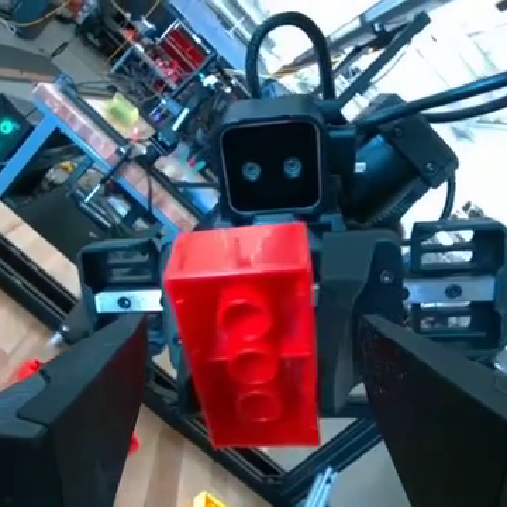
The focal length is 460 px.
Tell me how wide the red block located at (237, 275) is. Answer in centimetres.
3.3 cm.
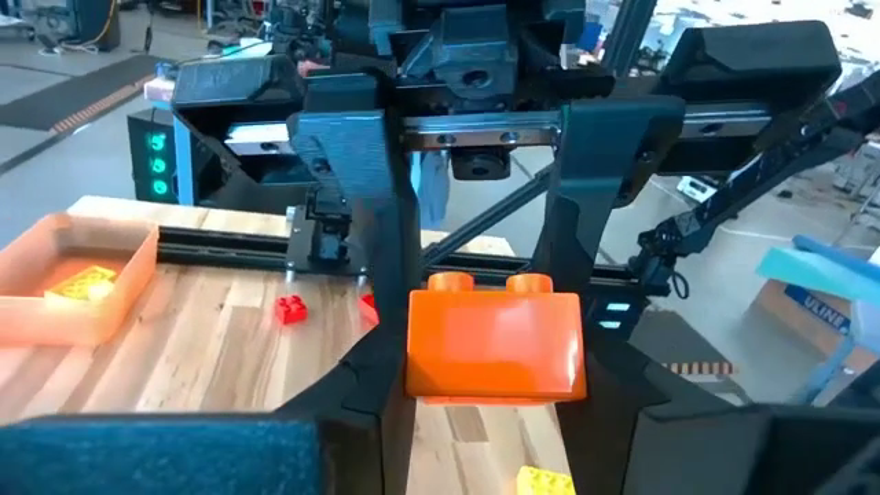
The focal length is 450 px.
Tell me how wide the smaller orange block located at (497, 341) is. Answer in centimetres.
2.1 cm.
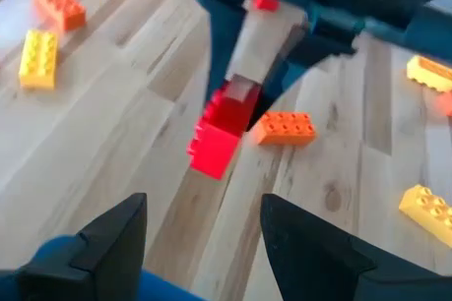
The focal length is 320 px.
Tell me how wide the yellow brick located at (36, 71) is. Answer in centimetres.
3.2 cm.
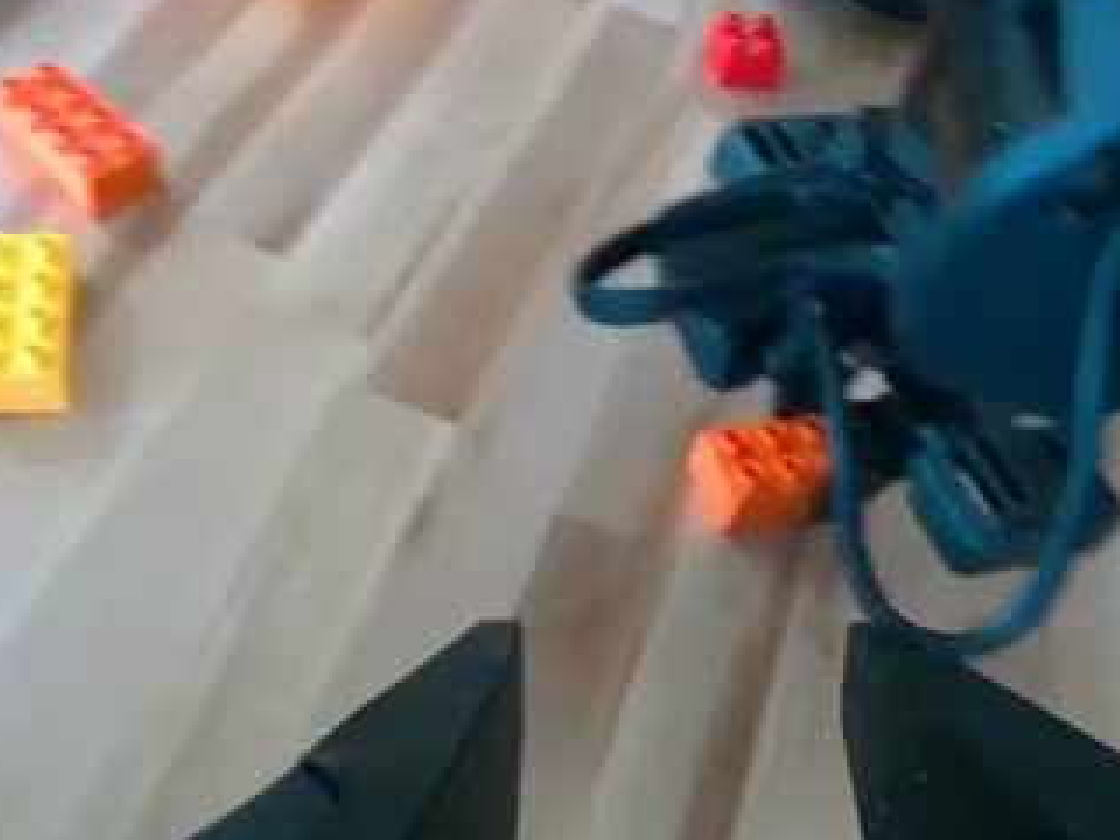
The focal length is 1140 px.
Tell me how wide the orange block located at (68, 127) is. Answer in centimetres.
3.6 cm.
